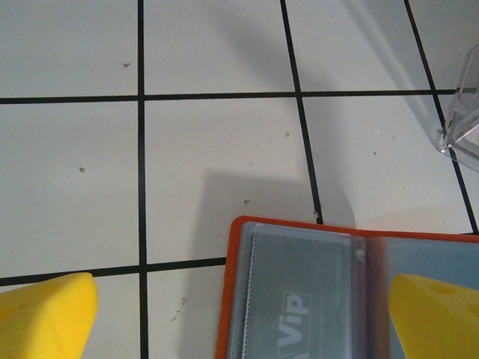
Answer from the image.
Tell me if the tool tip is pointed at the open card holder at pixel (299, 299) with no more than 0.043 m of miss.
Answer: no
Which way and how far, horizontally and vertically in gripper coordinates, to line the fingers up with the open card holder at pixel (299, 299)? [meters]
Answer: The gripper should go 0.029 m to the right and 0.047 m down.
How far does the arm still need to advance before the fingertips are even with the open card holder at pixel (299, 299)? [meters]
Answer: Estimated 0.038 m.
